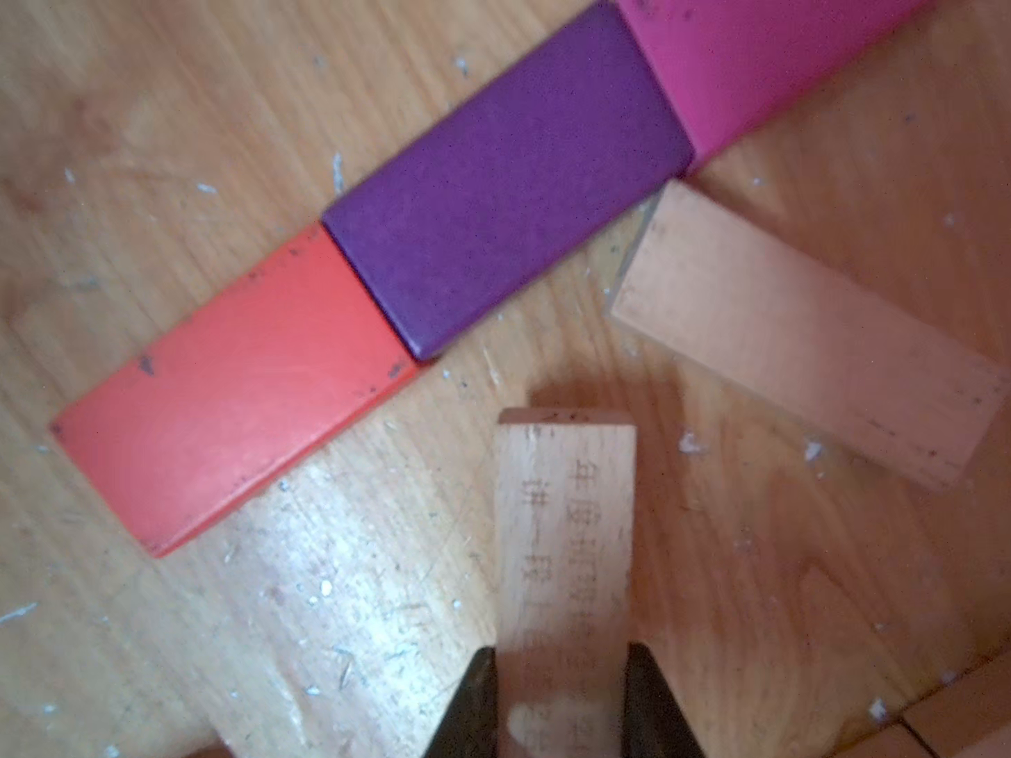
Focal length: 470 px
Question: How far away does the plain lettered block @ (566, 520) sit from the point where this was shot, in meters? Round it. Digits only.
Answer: 0.08

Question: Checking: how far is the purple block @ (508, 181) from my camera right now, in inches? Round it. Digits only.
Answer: 3

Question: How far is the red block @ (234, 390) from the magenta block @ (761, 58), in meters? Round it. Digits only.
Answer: 0.11

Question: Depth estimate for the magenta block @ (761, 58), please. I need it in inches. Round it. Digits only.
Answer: 3

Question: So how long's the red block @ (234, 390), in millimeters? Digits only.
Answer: 61

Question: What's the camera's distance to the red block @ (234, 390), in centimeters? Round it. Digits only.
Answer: 8

